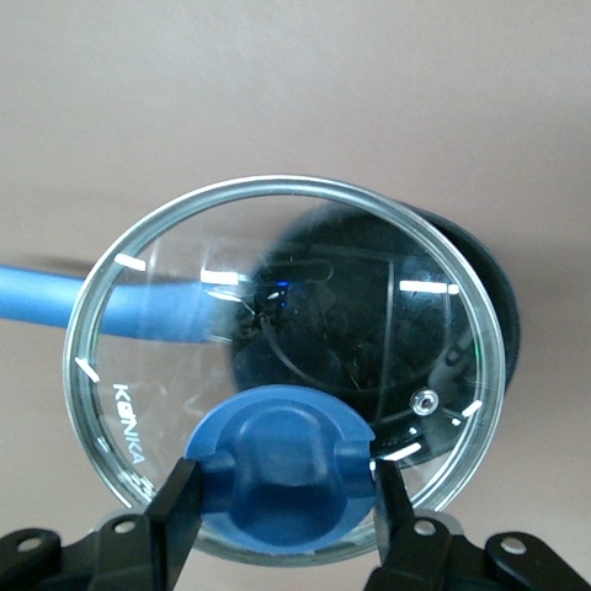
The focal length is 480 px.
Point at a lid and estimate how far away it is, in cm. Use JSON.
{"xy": [298, 283], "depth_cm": 19.1}
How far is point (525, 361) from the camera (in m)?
0.366
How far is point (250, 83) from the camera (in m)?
0.304
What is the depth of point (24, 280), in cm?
25.1
